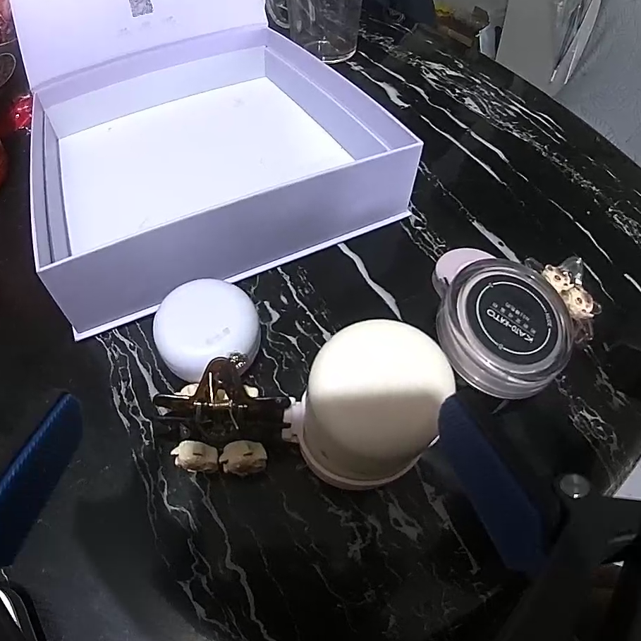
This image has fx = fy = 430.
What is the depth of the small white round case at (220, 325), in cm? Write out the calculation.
True span: about 4.9 cm
Edges: (153, 340), (258, 318)
Span in the image = sqrt((258 - 153)^2 + (340 - 318)^2) = 107 px
Distance = focal length * true span / span in the image = 430 * 4.9 / 107 = 19.7 cm
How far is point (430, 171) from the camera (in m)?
0.31
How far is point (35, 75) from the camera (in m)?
0.31
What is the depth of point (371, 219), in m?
0.27
